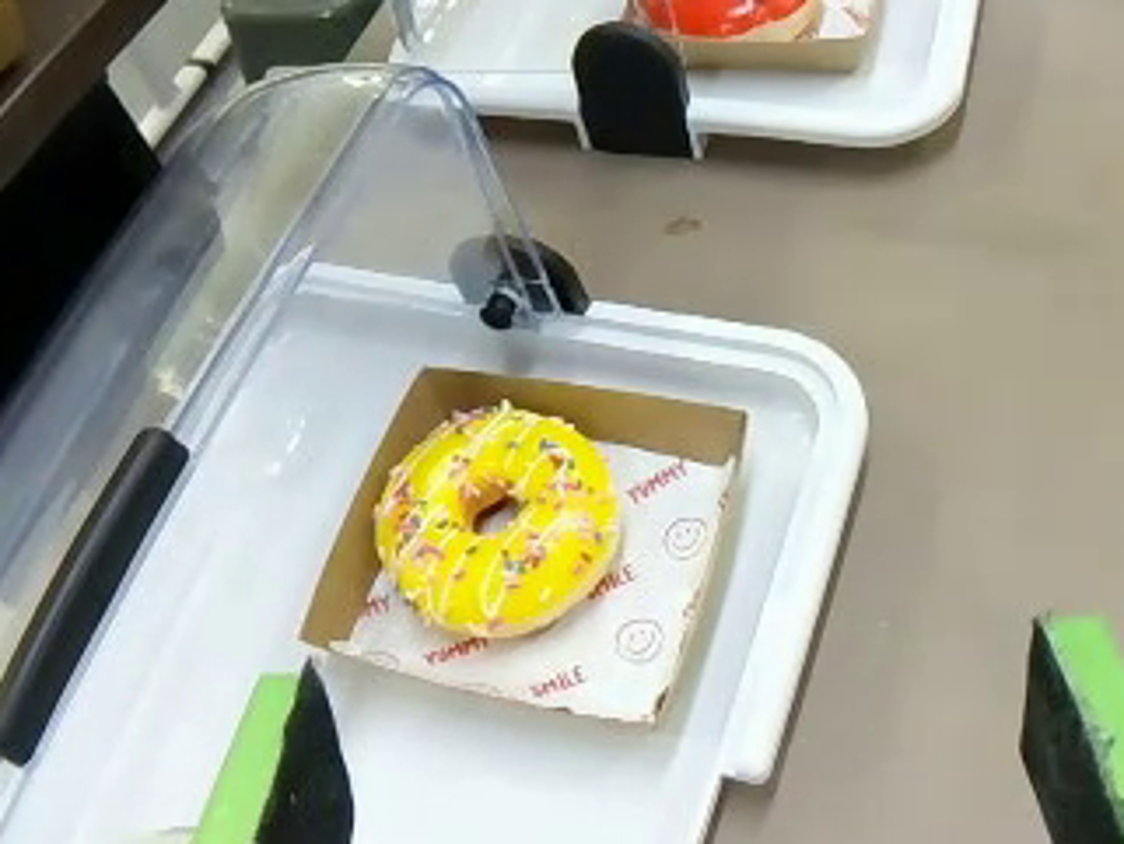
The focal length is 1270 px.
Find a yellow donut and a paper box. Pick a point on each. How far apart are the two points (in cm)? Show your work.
Yellow donut: at (505, 579), depth ≈ 45.0 cm
Paper box: at (607, 660), depth ≈ 45.1 cm
Offset across the image ≈ 4.8 cm
Depth offset = 45.1 - 45.0 = 0.1 cm
Straight-line distance = sqrt(offset across the image^2 + depth offset^2) = sqrt(4.8^2 + 0.1^2) = 4.8 cm
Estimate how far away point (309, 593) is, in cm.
49.3
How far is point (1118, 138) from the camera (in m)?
0.58
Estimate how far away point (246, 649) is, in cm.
48.2
